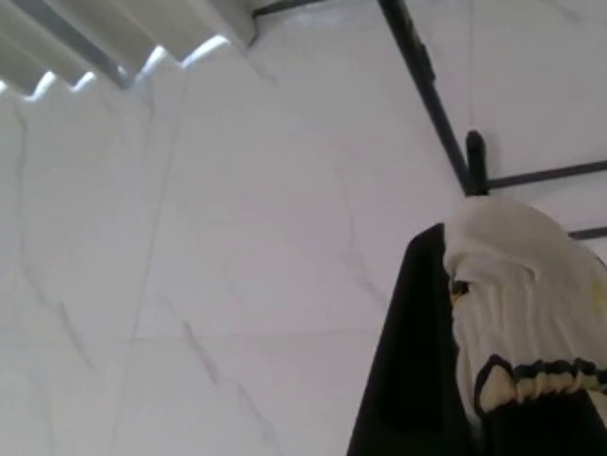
Prompt: Relative to the camera, is the spot at <19, 324> farther off than the spot at <292, 283>? Answer yes or no.
Response: Yes.

Prompt: which is nearer, the spot at <179, 292> or the spot at <574, 76>
Response: the spot at <574, 76>

Prompt: If you stretched a string from the spot at <576, 28> straight to the spot at <19, 324>, how long would it be? (in feet)
Response: They're about 5 ft apart.

Prompt: Need depth of the spot at <576, 28> from the camera. (in feet)
Response: The depth is 4 ft.

Prompt: Less than 3 ft between the lens and the spot at <61, 455>? Answer yes or no.
Response: No.

Prompt: Please tell me the depth of the spot at <8, 442> as seen from the camera. (in feet)
Response: Approximately 5 ft.

Prompt: I'm wondering how far the spot at <61, 455> is from the spot at <574, 76>. (in feet)
Response: About 5 ft, straight-line.

Prompt: How far is the spot at <292, 283> away from the spot at <179, 292>? (in feet)
Response: Somewhere around 1 ft.

